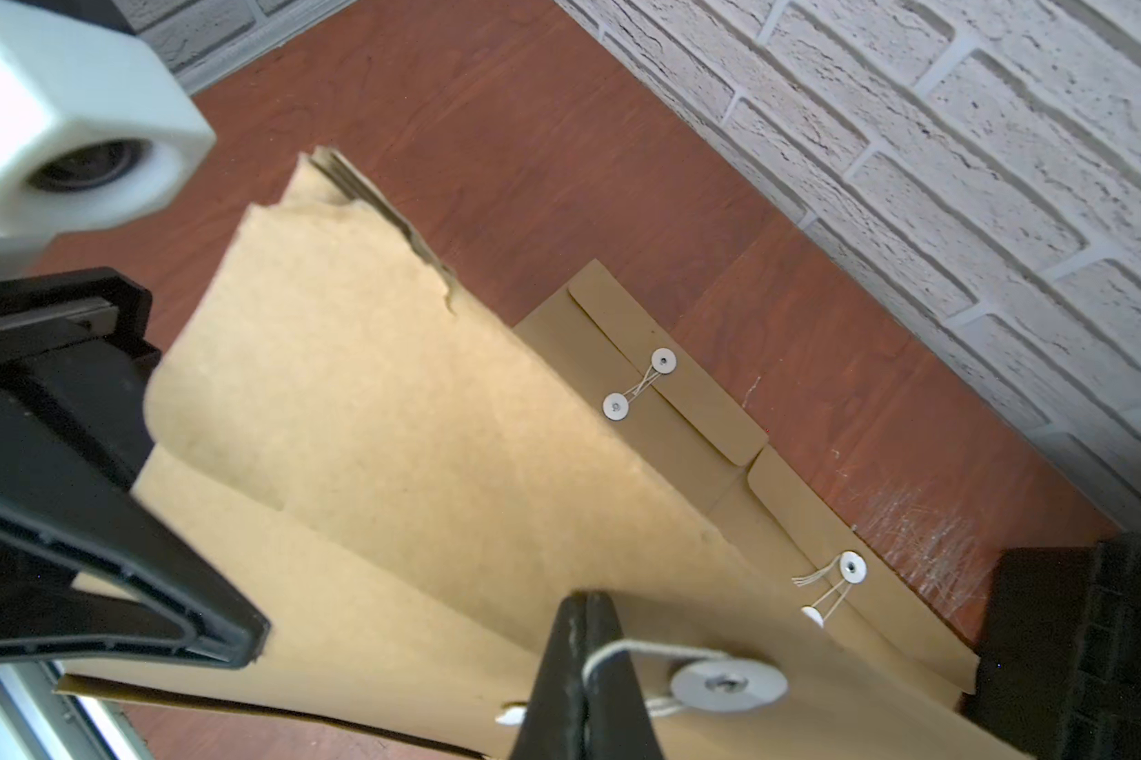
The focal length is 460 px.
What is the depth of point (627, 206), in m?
0.491
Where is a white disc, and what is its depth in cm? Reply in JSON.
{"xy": [713, 684], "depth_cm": 10.0}
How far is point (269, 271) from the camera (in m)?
0.071
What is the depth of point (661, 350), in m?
0.448
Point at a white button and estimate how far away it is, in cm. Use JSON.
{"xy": [663, 357], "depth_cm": 44.7}
